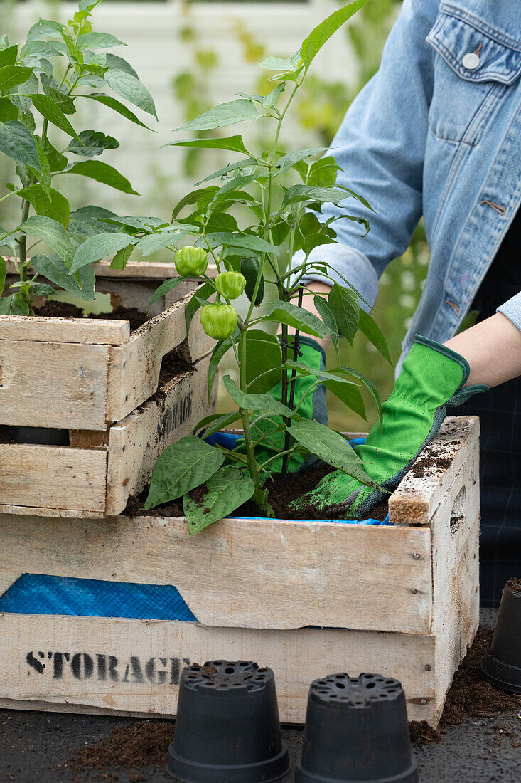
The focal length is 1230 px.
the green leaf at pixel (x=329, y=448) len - 0.10 meters
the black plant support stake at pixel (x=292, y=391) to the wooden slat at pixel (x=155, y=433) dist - 0.16 meters
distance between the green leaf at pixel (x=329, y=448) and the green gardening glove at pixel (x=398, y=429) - 0.15 meters
